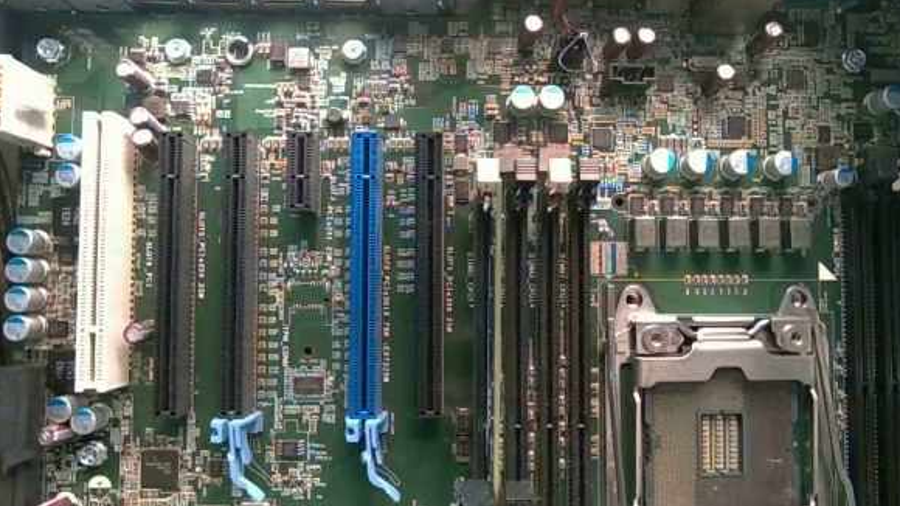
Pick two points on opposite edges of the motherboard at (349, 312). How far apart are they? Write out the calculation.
True span ≈ 27.6 cm
Endpoints: (11, 317), (849, 307)
Apparent span = √((849 − 11)² + (317 − 307)²) = 838 px
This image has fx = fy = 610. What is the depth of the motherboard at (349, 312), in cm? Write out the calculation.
Depth = focal length × true span ÷ apparent span = 610 × 27.6 ÷ 838 = 20.1 cm
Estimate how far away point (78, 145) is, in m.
0.194
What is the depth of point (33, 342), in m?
0.198
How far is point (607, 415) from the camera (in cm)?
20.2
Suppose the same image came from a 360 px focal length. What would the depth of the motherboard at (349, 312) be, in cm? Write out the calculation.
Depth = focal length × true span ÷ apparent span = 360 × 27.6 ÷ 838 = 11.9 cm
